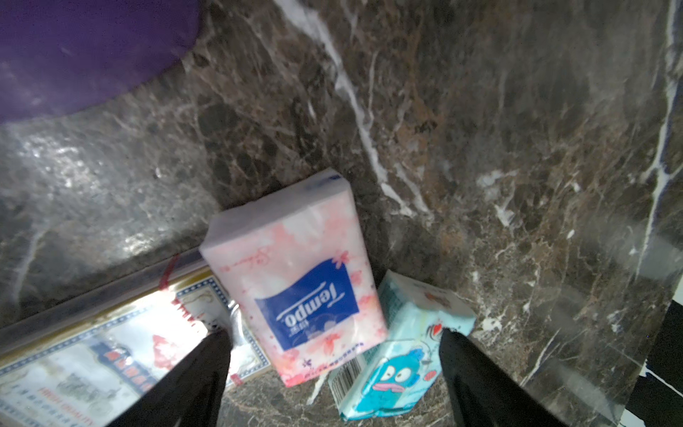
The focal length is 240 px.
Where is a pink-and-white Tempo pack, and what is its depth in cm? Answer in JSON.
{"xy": [283, 246], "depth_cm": 7.9}
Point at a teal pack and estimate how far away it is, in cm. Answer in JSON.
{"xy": [378, 386], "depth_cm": 11.9}
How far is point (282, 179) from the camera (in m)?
0.099
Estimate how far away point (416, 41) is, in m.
0.094
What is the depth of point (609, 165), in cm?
15.5
